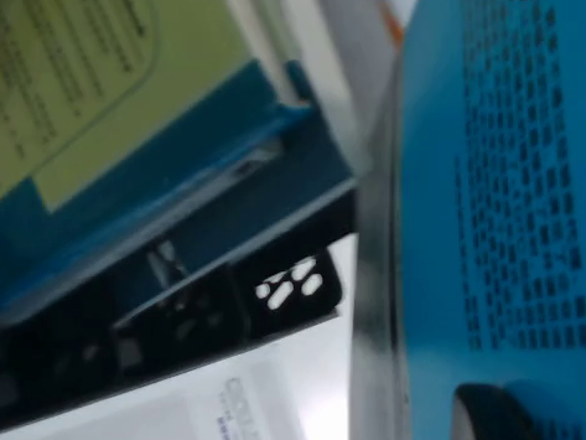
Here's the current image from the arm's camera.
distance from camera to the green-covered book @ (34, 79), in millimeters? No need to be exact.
273

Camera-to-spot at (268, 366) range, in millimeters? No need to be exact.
491

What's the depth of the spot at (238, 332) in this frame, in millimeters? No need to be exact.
429

